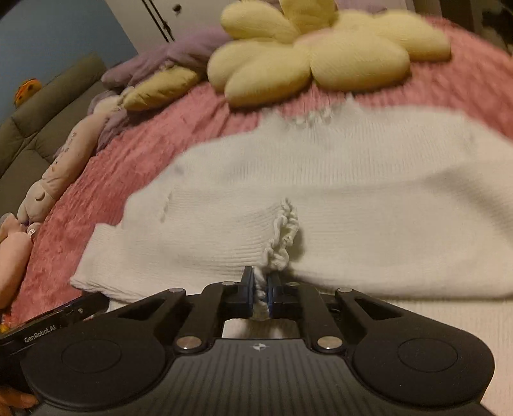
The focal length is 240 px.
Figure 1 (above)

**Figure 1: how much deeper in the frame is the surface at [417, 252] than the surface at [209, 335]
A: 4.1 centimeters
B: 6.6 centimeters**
B: 6.6 centimeters

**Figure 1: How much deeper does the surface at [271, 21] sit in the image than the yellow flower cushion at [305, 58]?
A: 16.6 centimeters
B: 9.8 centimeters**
B: 9.8 centimeters

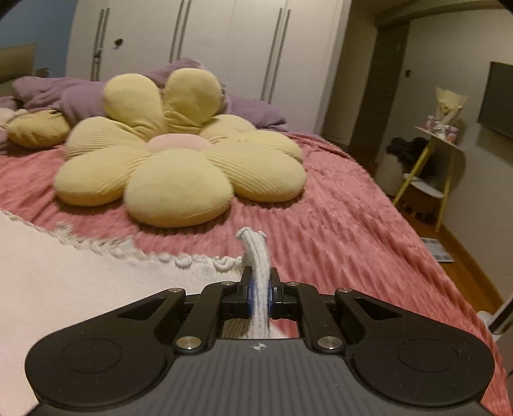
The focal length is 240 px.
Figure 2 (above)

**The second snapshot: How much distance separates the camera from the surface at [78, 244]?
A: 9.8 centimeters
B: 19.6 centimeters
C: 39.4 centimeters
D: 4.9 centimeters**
B: 19.6 centimeters

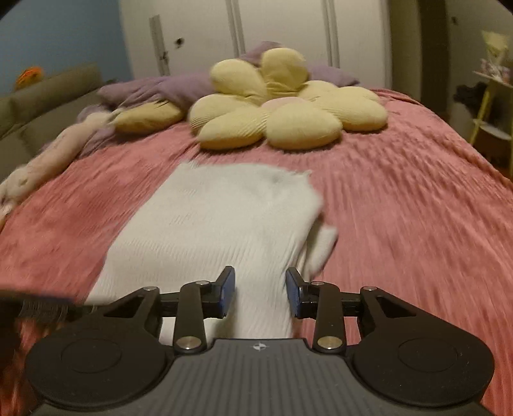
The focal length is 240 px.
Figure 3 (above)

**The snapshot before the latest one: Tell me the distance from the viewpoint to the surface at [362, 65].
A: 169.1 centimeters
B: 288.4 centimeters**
B: 288.4 centimeters

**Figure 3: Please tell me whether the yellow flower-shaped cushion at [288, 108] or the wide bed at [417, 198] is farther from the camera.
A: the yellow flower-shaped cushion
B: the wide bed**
A: the yellow flower-shaped cushion

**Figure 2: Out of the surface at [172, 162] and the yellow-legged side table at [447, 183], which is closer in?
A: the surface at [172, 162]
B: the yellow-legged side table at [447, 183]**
A: the surface at [172, 162]

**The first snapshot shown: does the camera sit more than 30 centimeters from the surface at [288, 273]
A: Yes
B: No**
B: No

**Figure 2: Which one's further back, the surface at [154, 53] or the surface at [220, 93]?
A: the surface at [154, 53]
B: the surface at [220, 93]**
A: the surface at [154, 53]

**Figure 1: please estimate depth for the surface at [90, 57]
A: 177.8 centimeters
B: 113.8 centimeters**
B: 113.8 centimeters

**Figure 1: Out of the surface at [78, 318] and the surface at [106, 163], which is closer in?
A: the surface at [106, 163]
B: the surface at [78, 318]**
B: the surface at [78, 318]

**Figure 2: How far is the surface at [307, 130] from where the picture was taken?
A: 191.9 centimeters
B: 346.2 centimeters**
A: 191.9 centimeters

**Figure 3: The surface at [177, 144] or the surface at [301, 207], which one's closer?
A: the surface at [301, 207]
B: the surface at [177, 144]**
A: the surface at [301, 207]

